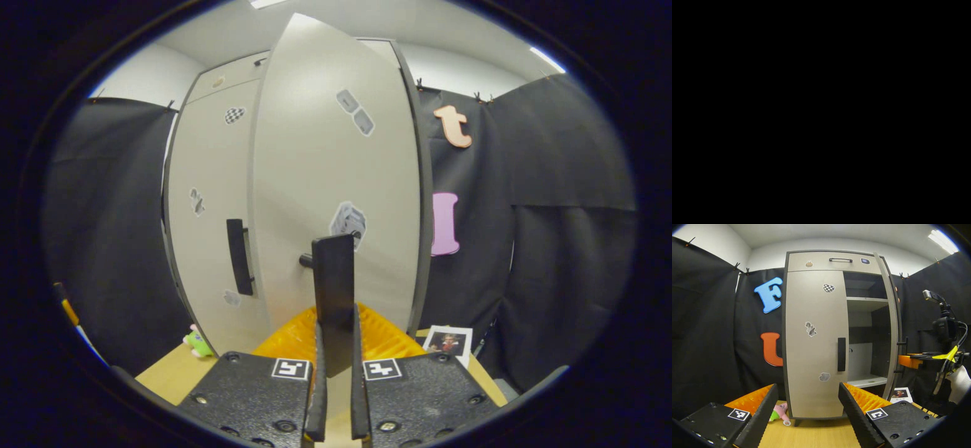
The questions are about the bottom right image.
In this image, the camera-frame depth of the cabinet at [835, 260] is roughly 46 cm.
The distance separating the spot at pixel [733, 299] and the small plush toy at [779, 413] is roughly 100 cm.
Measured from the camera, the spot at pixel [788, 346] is 45 cm away.
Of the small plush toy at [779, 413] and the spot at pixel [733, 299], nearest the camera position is the small plush toy at [779, 413].
